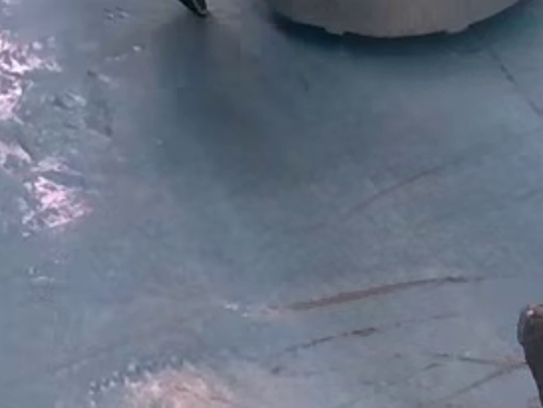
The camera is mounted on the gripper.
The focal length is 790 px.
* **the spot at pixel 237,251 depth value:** 20.4 centimetres
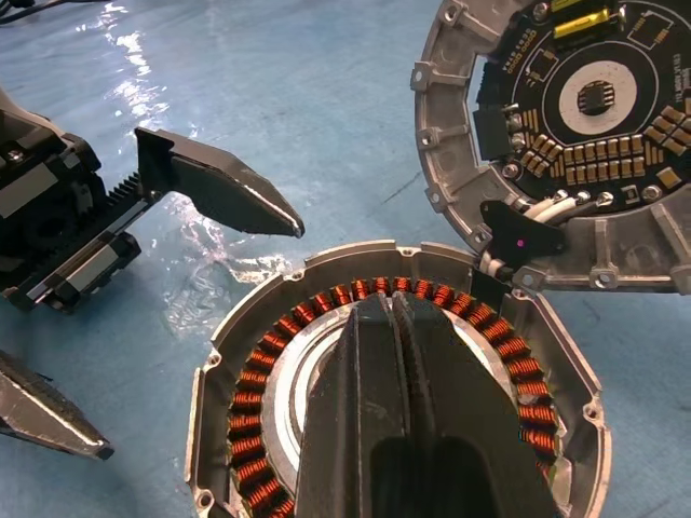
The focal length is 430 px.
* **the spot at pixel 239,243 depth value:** 19.8 centimetres
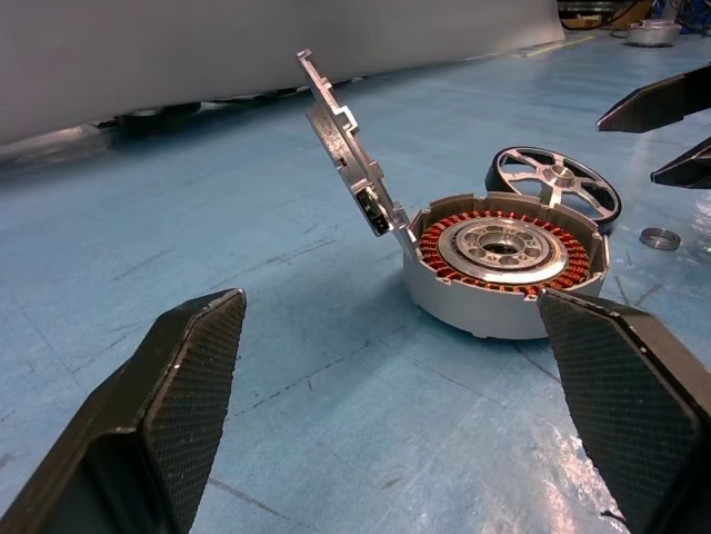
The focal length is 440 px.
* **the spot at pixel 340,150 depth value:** 16.1 centimetres
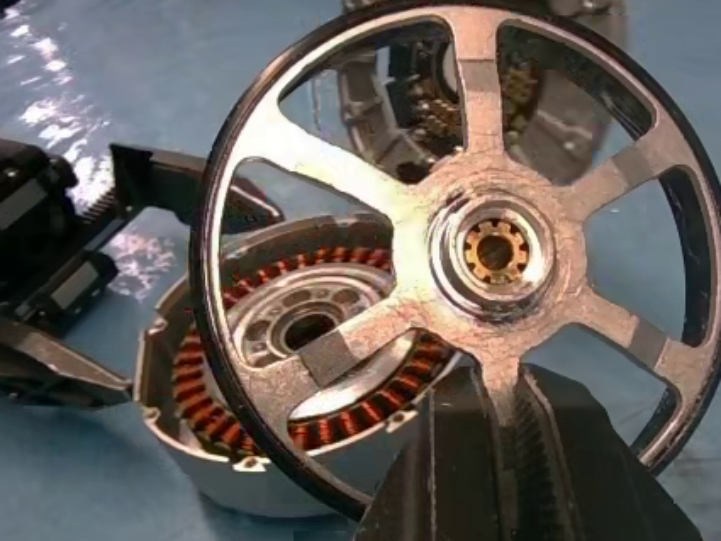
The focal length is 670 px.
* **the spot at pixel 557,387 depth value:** 8.2 centimetres
